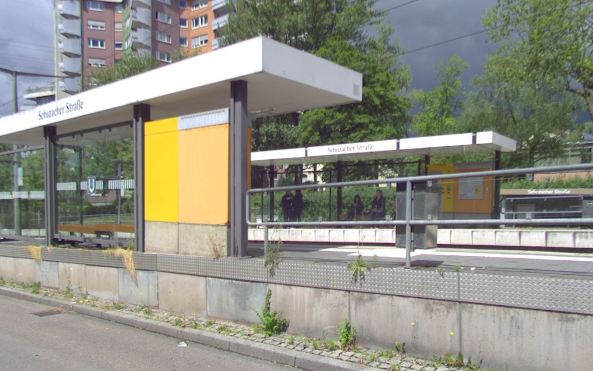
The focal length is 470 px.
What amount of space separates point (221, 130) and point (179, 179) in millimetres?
1129

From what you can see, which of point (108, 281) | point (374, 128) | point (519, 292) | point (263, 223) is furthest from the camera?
point (374, 128)

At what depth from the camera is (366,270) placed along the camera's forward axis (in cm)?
489

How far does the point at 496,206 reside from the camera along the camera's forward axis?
14815 mm

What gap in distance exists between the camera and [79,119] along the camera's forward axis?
9.25 meters

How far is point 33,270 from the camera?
10.3 m

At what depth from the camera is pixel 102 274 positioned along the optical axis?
8340 millimetres

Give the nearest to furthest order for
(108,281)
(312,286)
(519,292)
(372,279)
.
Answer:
(519,292) < (372,279) < (312,286) < (108,281)

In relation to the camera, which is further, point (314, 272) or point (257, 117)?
point (257, 117)

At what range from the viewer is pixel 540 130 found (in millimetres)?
33092

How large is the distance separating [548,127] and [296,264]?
3109cm

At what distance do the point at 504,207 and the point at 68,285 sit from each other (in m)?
12.4

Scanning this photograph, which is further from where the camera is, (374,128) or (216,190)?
(374,128)

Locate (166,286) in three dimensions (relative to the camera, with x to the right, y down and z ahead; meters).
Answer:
(-1.98, 1.50, 7.02)

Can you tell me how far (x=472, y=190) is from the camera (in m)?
15.0

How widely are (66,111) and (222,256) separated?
511 cm

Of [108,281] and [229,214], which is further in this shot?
[108,281]

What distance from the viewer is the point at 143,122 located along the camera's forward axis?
768 cm

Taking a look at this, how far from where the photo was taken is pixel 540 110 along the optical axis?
3378 cm

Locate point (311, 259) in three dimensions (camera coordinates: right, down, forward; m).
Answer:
(0.18, 0.89, 5.76)

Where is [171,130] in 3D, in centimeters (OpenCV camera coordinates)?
(-191, -81, 717)

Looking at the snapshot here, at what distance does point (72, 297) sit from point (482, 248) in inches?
279

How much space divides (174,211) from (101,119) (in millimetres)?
3367
